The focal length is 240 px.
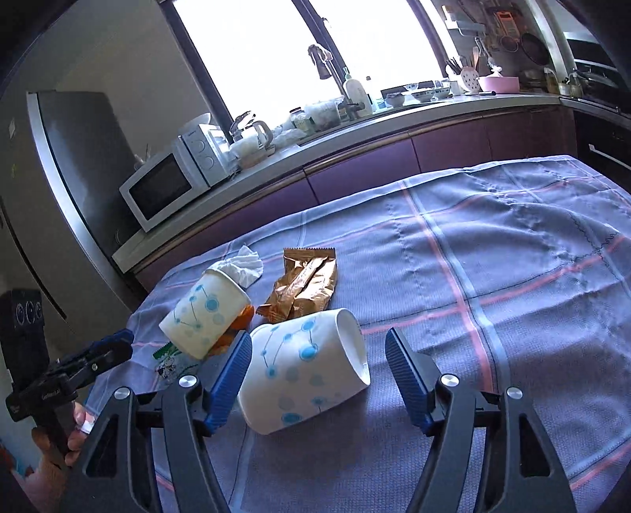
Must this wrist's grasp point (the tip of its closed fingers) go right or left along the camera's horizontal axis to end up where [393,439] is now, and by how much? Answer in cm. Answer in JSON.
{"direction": "right", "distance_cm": 4.2}

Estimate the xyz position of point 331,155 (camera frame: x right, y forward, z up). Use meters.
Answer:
(0.039, 0.623, 0.331)

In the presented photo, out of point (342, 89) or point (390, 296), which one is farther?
point (342, 89)

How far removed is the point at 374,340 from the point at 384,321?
0.019 metres

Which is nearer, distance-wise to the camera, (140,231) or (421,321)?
(421,321)

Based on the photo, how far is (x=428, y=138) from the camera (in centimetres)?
60.7

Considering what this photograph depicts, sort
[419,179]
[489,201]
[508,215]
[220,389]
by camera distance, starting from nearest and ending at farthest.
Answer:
[220,389] → [508,215] → [489,201] → [419,179]

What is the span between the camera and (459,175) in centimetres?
29.2

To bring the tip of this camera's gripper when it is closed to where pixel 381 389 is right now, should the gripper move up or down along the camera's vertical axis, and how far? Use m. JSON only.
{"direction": "down", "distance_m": 0.037}

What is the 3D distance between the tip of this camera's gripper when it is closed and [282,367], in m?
0.028

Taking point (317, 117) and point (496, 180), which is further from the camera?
point (317, 117)

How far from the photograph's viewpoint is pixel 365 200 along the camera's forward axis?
1.131 ft

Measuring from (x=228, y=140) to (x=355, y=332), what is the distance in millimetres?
1186

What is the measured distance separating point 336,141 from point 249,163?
44.3 centimetres

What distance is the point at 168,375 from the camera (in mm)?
197

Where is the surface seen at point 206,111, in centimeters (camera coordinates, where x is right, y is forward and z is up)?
(-55.3, 91.6, 80.6)

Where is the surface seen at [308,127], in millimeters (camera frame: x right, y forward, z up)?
(-40, 1019, 703)

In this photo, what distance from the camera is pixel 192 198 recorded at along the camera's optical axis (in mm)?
798

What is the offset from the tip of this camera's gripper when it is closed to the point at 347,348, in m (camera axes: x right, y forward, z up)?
(0.017, 0.013, -0.010)

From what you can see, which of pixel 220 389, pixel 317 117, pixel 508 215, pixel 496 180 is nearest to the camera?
pixel 220 389

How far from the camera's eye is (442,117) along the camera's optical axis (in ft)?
1.873

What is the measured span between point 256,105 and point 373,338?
1318mm

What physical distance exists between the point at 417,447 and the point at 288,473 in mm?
81

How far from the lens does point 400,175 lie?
2.171ft

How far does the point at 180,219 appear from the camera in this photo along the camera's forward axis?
0.651m

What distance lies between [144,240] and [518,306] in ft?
3.393

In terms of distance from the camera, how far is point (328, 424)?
133 mm
